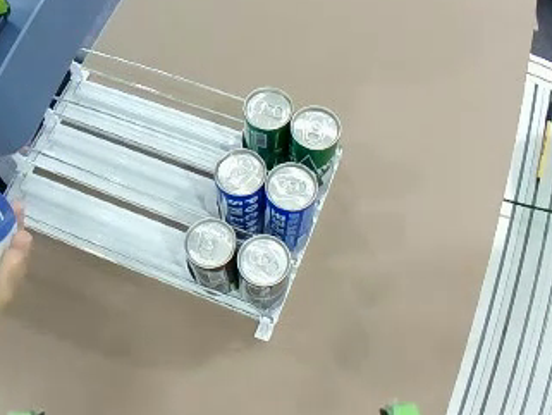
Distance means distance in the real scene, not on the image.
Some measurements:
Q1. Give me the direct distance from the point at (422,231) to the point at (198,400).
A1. about 0.332 m

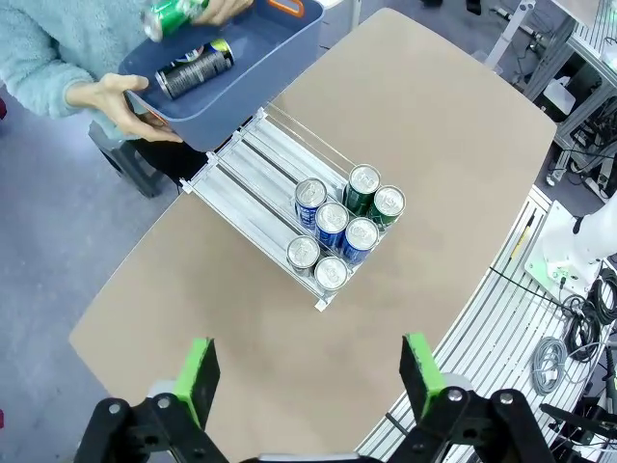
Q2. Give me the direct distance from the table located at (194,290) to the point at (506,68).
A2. about 2.284 m

